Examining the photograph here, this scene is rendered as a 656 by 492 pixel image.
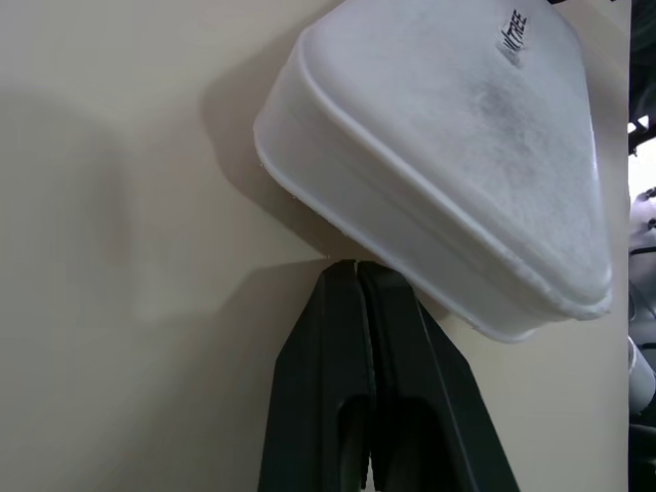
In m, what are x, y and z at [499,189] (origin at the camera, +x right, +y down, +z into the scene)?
(0.035, -0.012, 0.081)

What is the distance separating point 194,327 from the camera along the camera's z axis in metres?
0.081

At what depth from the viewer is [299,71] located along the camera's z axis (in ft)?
0.243

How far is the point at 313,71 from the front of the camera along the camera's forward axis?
2.89 inches

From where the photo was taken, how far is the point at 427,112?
0.269ft

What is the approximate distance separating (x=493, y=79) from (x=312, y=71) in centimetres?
5.8

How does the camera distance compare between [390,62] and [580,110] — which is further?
[580,110]

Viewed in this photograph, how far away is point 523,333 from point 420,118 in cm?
5.5

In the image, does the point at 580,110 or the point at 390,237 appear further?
the point at 580,110

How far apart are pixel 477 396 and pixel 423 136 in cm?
4.7

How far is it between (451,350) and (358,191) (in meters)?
0.035

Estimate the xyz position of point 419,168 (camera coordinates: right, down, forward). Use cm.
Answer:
(1.7, -1.5, 7.5)

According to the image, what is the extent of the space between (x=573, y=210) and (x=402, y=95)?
51 mm

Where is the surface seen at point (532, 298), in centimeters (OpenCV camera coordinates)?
(4.3, 1.1, 8.4)

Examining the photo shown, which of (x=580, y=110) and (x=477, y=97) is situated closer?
(x=477, y=97)

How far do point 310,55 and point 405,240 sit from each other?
41 mm

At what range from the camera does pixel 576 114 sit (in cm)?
12.9

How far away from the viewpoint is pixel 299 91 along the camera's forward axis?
0.074 meters

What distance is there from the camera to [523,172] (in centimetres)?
9.0

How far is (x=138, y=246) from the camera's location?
81mm

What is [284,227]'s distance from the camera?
0.329 ft
